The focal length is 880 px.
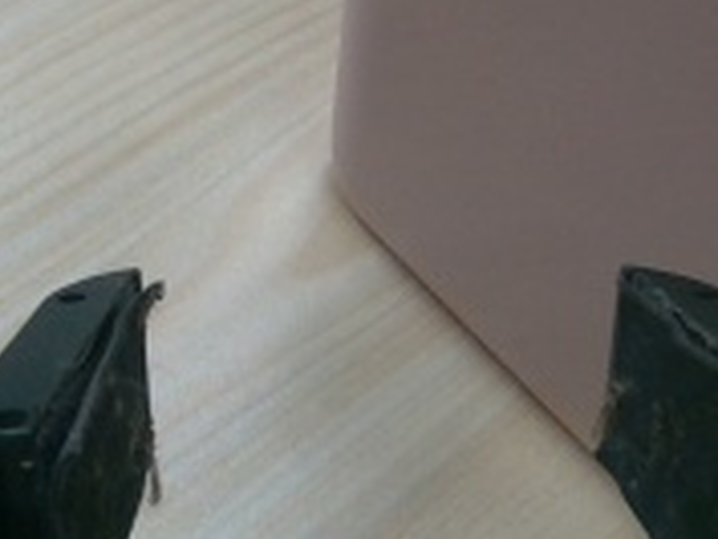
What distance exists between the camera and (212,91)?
21.8cm

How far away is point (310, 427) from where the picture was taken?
17.9cm

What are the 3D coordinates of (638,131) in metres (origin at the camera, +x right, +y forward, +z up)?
(0.039, 0.124, 0.019)

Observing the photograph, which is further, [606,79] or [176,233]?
[176,233]

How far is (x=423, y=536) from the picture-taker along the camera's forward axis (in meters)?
0.172

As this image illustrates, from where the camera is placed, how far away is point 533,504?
0.176m

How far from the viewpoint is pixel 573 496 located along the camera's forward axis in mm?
178

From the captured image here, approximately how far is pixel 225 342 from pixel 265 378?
0.012 meters

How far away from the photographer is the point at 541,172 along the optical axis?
0.144m

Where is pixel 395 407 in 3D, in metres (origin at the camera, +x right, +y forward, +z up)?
(0.007, 0.183, -0.029)

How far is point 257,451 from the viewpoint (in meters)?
0.176

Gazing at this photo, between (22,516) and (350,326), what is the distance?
126mm

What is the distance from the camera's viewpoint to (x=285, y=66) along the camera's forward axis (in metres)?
0.225

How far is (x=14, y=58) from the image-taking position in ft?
0.714

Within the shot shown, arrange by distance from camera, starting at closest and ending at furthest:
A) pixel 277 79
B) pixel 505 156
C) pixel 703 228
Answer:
pixel 703 228 < pixel 505 156 < pixel 277 79

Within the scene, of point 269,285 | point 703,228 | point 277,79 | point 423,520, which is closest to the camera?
point 703,228

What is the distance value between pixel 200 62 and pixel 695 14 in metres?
0.142

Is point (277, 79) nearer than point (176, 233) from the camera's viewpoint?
No

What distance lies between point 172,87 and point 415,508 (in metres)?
0.118

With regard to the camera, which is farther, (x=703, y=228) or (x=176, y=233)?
(x=176, y=233)

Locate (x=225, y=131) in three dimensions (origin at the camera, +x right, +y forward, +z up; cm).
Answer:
(-3.3, 21.3, 3.4)

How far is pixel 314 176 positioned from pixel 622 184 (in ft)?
0.303

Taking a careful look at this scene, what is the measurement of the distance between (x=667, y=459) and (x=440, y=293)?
9.9 centimetres
